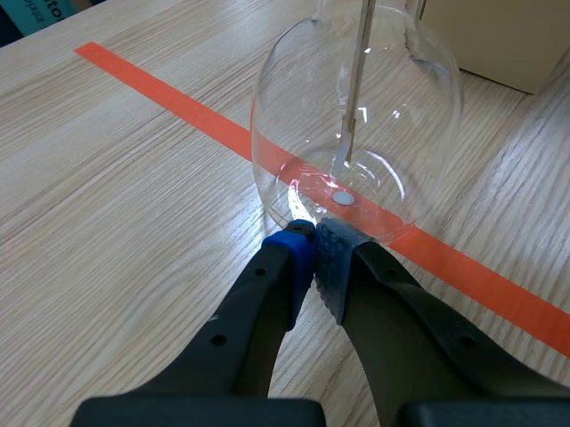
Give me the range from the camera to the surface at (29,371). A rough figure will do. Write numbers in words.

sixteen centimetres

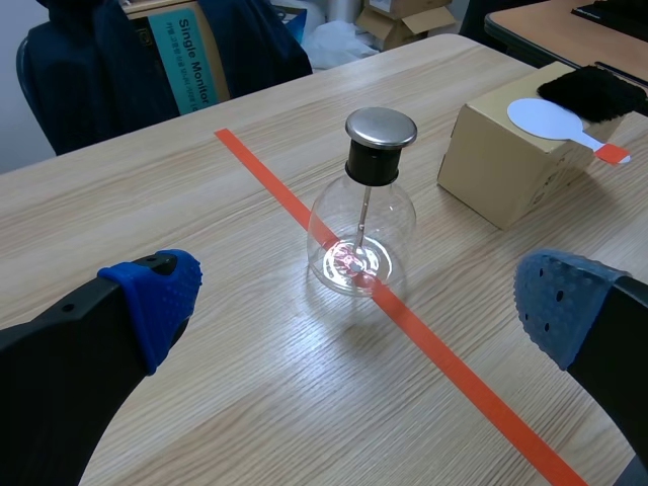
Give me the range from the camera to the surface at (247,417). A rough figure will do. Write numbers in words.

twenty-nine centimetres

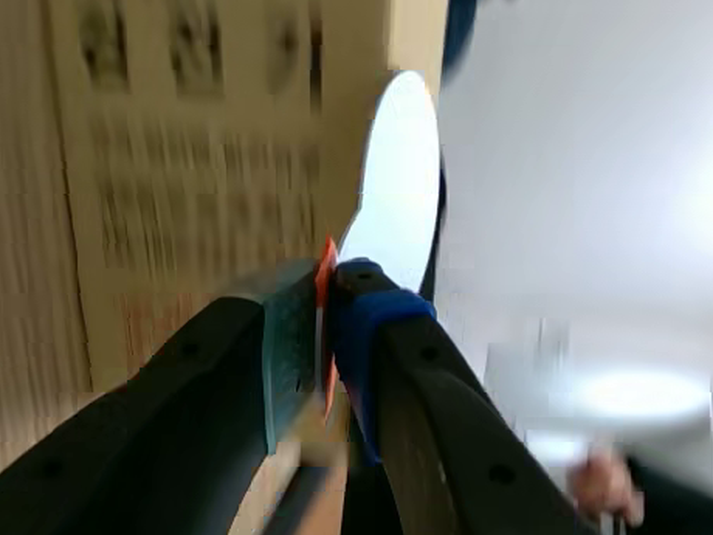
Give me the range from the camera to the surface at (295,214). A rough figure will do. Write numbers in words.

seventeen centimetres

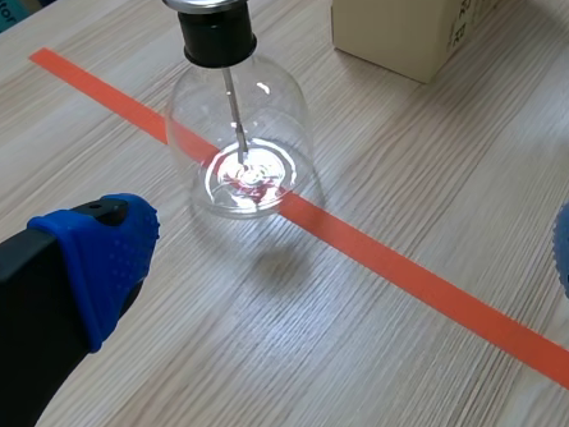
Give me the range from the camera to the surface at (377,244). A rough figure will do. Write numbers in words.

thirty-three centimetres

